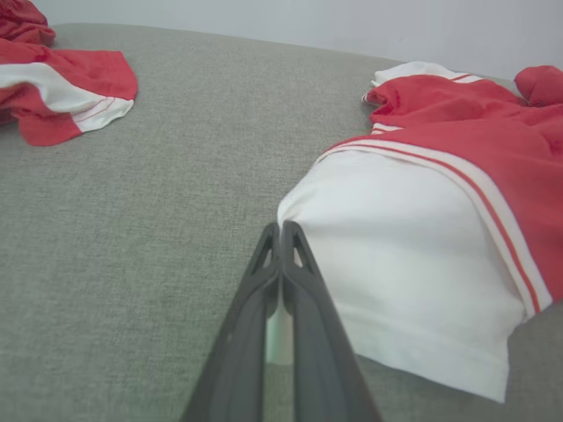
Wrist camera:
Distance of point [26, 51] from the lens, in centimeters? 21.9
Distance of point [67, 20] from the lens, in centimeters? 49.1
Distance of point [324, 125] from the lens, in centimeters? 22.3
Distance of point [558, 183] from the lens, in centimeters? 15.3
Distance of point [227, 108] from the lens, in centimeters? 22.2
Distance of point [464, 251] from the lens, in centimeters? 13.3
